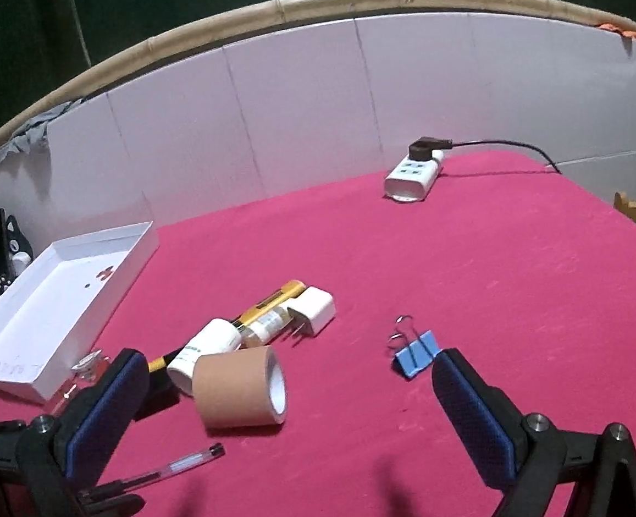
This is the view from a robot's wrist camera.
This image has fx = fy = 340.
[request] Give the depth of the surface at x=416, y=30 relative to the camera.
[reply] 41.1 cm
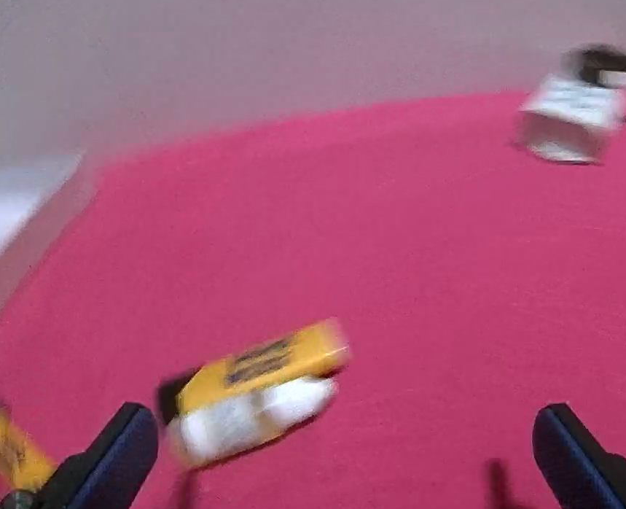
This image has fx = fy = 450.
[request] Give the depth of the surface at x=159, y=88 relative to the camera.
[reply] 35.9 cm
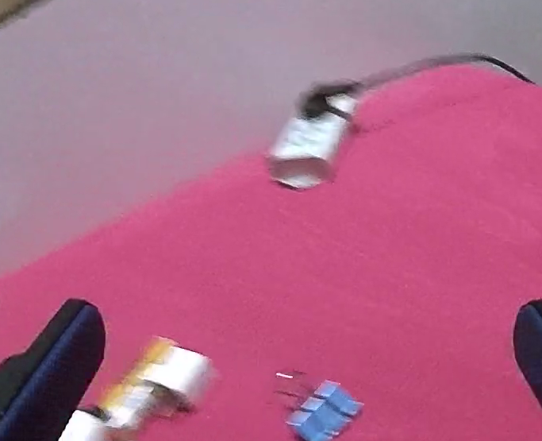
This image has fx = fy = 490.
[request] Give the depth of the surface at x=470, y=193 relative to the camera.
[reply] 34.8 cm
